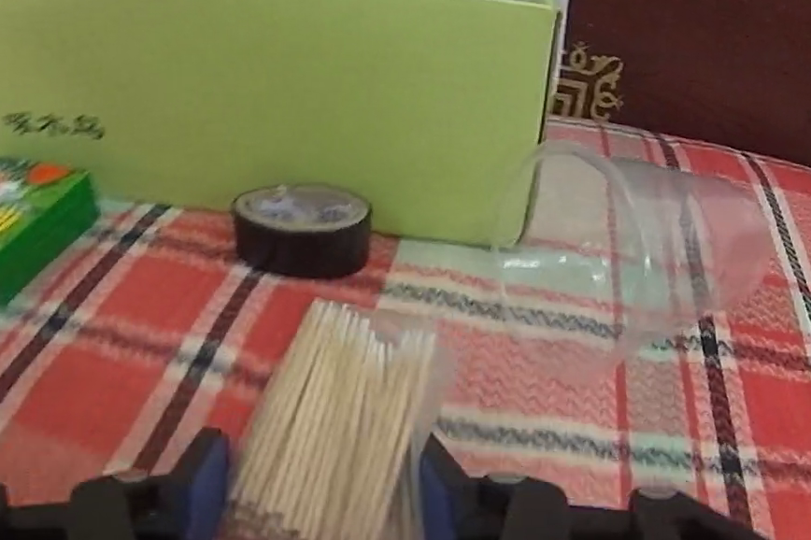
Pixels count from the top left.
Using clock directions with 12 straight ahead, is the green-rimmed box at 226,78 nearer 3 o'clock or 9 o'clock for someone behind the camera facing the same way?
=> 9 o'clock
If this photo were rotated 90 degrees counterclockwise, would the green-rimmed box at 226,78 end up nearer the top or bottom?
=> bottom
